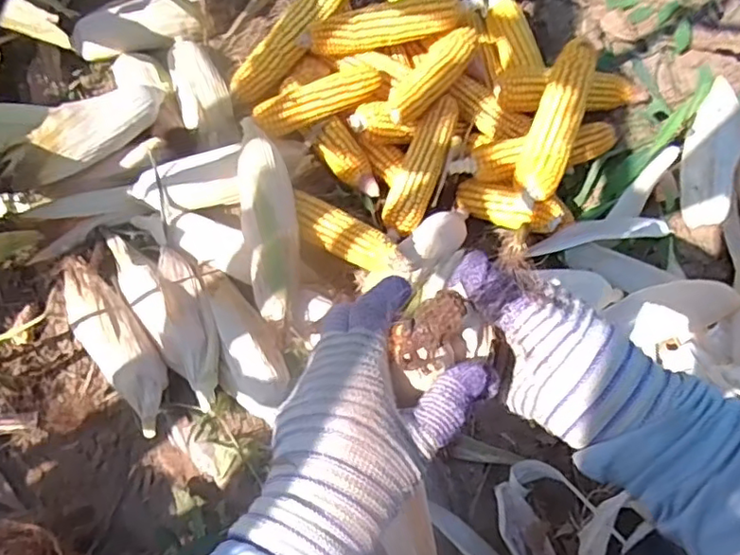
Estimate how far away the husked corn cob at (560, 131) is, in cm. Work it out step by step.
Opposite edges: (586, 40), (531, 202)
Actual size ~ 20.0 cm
Size in pixels = sqrt((586 - 531)**2 + (202 - 40)**2) = 171 px
Focal length ~ 610 px
Depth = focal length * actual size / size in pixels = 610 * 20.0 / 171 = 71.3 cm
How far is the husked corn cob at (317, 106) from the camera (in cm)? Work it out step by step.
Opposite edges: (257, 124), (383, 76)
Actual size ~ 16.9 cm
Size in pixels = sqrt((383 - 257)**2 + (124 - 76)**2) = 135 px
Depth = focal length * actual size / size in pixels = 610 * 16.9 / 135 = 76.4 cm
